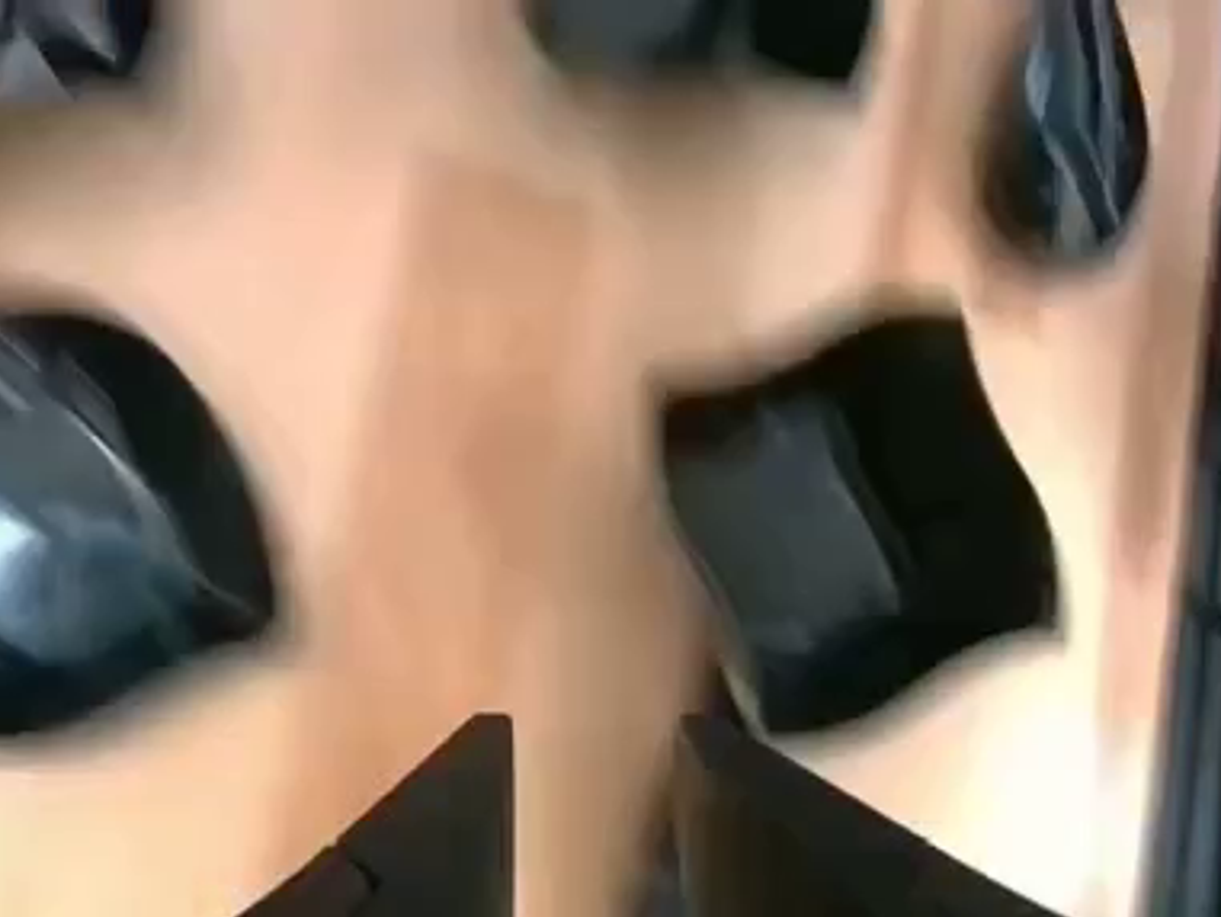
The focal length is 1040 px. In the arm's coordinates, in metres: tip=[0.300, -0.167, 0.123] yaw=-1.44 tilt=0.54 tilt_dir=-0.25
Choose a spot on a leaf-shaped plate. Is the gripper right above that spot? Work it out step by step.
Leaf-shaped plate: pixel (1, 527)
Going straight down, the gripper lands at: (431, 754)
Gap right in the picture ≈ -0.087 m
Gap up in the picture ≈ 0.044 m
Picture right, in the arm's axes = (cos(yaw), sin(yaw)) = (cos(-1.44), sin(-1.44)) = (0.130, -0.991)
Picture up, in the arm's axes = (-sin(yaw), cos(yaw)) = (0.991, 0.130)
Move = gap right × picture right + gap up × picture up = -0.087 × (0.130, -0.991) + 0.044 × (0.991, 0.130) = (0.032, 0.092) m
Target = tip + move = (0.300, -0.167) + (0.032, 0.092) = (0.332, -0.075) m
Length of the move = √(0.032² + 0.092²) = 0.097 m
Lined up (within 0.02 m)? 0.097 ≥ 0.02, so no
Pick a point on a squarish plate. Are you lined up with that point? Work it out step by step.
Squarish plate: pixel (857, 511)
Going straight down, the gripper lands at: (431, 754)
Gap right in the picture ≈ 0.094 m
Gap up in the picture ≈ 0.055 m
Picture right, in the arm's axes = (cos(yaw), sin(yaw)) = (cos(-1.44), sin(-1.44)) = (0.130, -0.991)
Picture up, in the arm's axes = (-sin(yaw), cos(yaw)) = (0.991, 0.130)
Move = gap right × picture right + gap up × picture up = 0.094 × (0.130, -0.991) + 0.055 × (0.991, 0.130) = (0.067, -0.086) m
Target = tip + move = (0.300, -0.167) + (0.067, -0.086) = (0.367, -0.253) m
Length of the move = √(0.067² + (-0.086)²) = 0.109 m
Lined up (within 0.02 m)? 0.109 ≥ 0.02, so no
